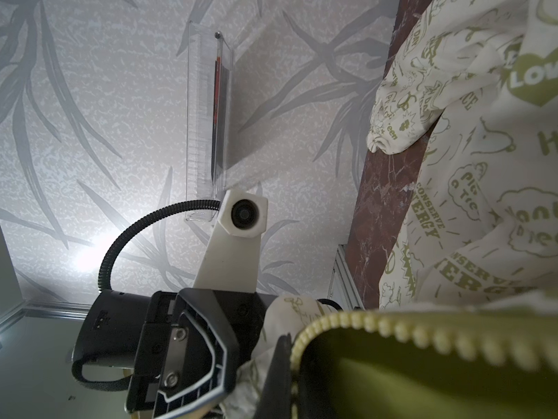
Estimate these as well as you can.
> What's the distance to the point at column 150, row 149 from the camera position? [centimetres]
60.6 centimetres.
> Range to the point at column 285, row 340? [centimetres]
8.6 centimetres.
> Which sits in front relative to the camera, the point at column 354, row 122 or the point at column 447, row 146?
The point at column 447, row 146.
> Give me the depth of the point at column 231, row 51. [centimetres]
51.1 centimetres.
> Could you work out the distance between the point at column 74, row 19 and the point at column 447, row 146? [centimetres]
73.7 centimetres.
> Report the depth value at the point at column 151, row 208. [centimetres]
65.7 centimetres.
> depth from camera for the point at column 74, row 19
[centimetres]
52.3 centimetres.
